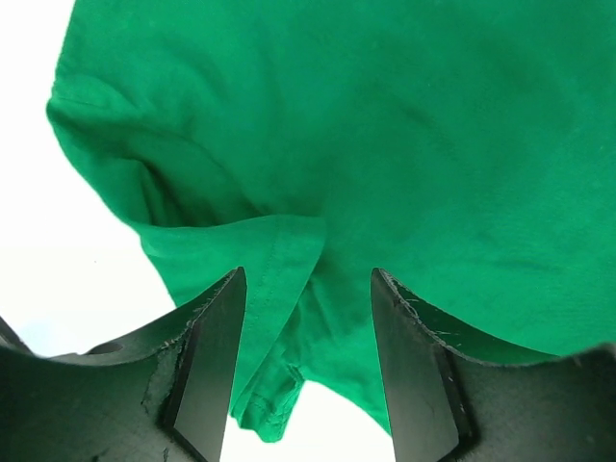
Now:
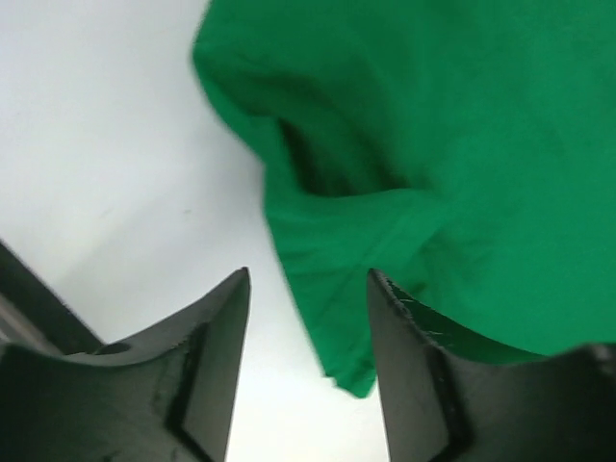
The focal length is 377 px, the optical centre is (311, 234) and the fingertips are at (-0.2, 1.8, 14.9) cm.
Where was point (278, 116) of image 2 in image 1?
[137, 159]
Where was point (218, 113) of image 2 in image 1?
[74, 165]
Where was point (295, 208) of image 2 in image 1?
[171, 243]
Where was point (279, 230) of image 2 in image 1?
[164, 268]
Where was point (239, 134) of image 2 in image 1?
[94, 185]
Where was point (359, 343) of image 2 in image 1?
[262, 381]
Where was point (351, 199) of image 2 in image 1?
[225, 227]
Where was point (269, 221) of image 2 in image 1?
[151, 261]
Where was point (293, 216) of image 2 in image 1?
[170, 251]
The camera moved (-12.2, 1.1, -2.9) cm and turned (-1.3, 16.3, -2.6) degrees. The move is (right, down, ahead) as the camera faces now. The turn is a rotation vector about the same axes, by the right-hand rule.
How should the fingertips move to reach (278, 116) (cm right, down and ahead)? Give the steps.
In image 1: (137, 159)
Lens distortion: small
Without the rotation = (137, 159) rotated by (1.3, -16.3, 2.6) degrees = (-14, 122)
Parallax in x = -14 − 278 = -292 px
Pixels from centre = -14 − 311 = -325 px
Depth = (focal length × move right − pixels from centre × move ahead) ÷ parallax = (377 × (-12.2) − (-325) × (-2.9)) ÷ (-292) = (-4599.4 − 942.5) ÷ (-292) = -5541.9 ÷ (-292) = 19.0 cm
Right of the camera = (x − centre x) × depth ÷ focal length = (278 − 311) × 19.0 ÷ 377 = -1.7 cm
Down from the camera = (y − centre y) × depth ÷ focal length = (116 − 234) × 19.0 ÷ 377 = -5.9 cm
From the fingertips = (right, down, depth) − fingertips = (-1.7, -5.9, 19.0) − (-0.2, 1.8, 14.9) = (-1.5, -7.7, 4.1) cm
Between the fingers? no
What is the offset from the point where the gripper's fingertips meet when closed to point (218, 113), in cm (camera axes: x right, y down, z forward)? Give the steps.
In image 1: (74, 165)
Lens distortion: small
Without the rotation = (74, 165) rotated by (1.3, -16.3, 2.6) degrees = (-111, 119)
Parallax in x = -111 − 218 = -329 px
Pixels from centre = -111 − 311 = -422 px
Depth = (focal length × move right − pixels from centre × move ahead) ÷ parallax = (377 × (-12.2) − (-422) × (-2.9)) ÷ (-329) = (-4599.4 − 1223.8) ÷ (-329) = -5823.2 ÷ (-329) = 17.7 cm
Right of the camera = (x − centre x) × depth ÷ focal length = (218 − 311) × 17.7 ÷ 377 = -4.4 cm
Down from the camera = (y − centre y) × depth ÷ focal length = (113 − 234) × 17.7 ÷ 377 = -5.7 cm
From the fingertips = (right, down, depth) − fingertips = (-4.4, -5.7, 17.7) − (-0.2, 1.8, 14.9) = (-4.2, -7.5, 2.8) cm
Between the fingers? no
